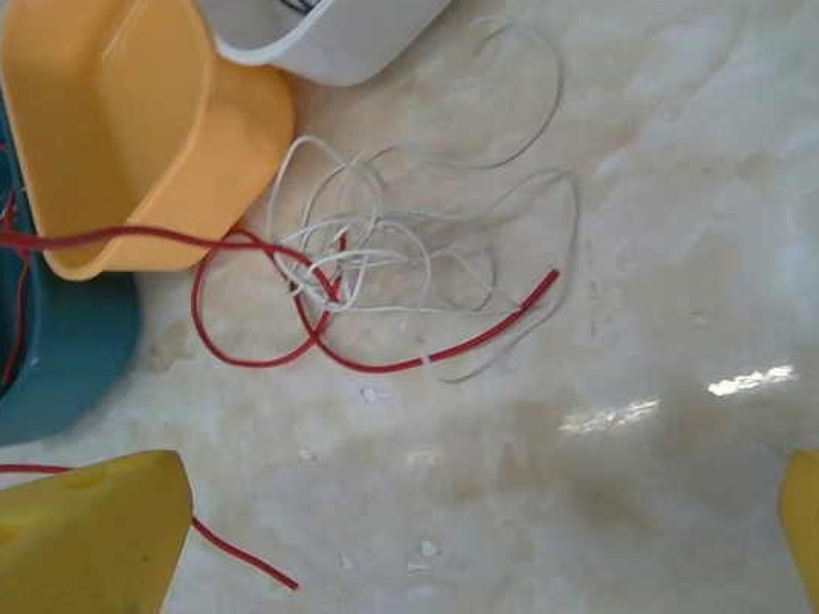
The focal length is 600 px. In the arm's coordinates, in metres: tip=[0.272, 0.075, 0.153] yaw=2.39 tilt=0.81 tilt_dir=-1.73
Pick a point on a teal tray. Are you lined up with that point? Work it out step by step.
Teal tray: at (81, 324)
Spot straight below the gripper: (687, 418)
Error right in the image ~ -0.320 m
Error up in the image ~ 0.043 m
Image right, in the arm's axes = (cos(yaw), sin(yaw)) = (cos(2.39), sin(2.39)) = (-0.731, 0.683)
Image up, in the arm's axes = (-sin(yaw), cos(yaw)) = (-0.683, -0.731)
Move = error right * image right + error up * image up = -0.320 * (-0.731, 0.683) + 0.043 * (-0.683, -0.731) = (0.205, -0.250) m
Goal = tip + move = (0.272, 0.075) + (0.205, -0.250) = (0.477, -0.175) m
Distance to move = sqrt(0.205**2 + (-0.250)**2) = 0.323 m
Lined up (within 0.02 m)? 0.323 >= 0.02, so no
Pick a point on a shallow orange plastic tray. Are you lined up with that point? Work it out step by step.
Shallow orange plastic tray: at (139, 129)
Spot straight below the gripper: (687, 418)
Error right in the image ~ -0.346 m
Error up in the image ~ 0.179 m
Image right, in the arm's axes = (cos(yaw), sin(yaw)) = (cos(2.39), sin(2.39)) = (-0.731, 0.683)
Image up, in the arm's axes = (-sin(yaw), cos(yaw)) = (-0.683, -0.731)
Move = error right * image right + error up * image up = -0.346 * (-0.731, 0.683) + 0.179 * (-0.683, -0.731) = (0.131, -0.367) m
Goal = tip + move = (0.272, 0.075) + (0.131, -0.367) = (0.403, -0.292) m
Distance to move = sqrt(0.131**2 + (-0.367)**2) = 0.390 m
Lined up (within 0.02 m)? 0.390 >= 0.02, so no
